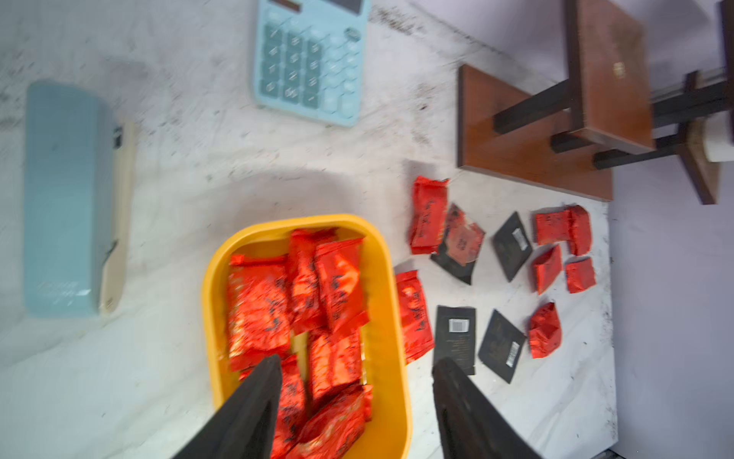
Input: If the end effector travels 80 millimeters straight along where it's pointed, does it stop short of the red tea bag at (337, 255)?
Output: yes
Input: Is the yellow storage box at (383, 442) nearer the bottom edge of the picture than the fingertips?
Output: yes
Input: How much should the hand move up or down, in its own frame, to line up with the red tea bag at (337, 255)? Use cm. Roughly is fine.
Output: 5 centimeters down
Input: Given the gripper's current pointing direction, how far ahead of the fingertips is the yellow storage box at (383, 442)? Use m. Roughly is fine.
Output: approximately 0.08 meters
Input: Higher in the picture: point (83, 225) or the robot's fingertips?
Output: point (83, 225)
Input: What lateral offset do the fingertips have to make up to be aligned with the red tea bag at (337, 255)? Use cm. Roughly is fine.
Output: 2 centimeters to the left
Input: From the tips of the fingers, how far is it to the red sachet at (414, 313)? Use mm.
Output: approximately 247 millimeters
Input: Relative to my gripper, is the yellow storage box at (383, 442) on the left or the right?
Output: right
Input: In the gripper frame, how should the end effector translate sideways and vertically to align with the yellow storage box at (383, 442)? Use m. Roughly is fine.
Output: 0.02 meters to the right, then 0.22 meters down
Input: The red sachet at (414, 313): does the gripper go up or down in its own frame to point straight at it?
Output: down
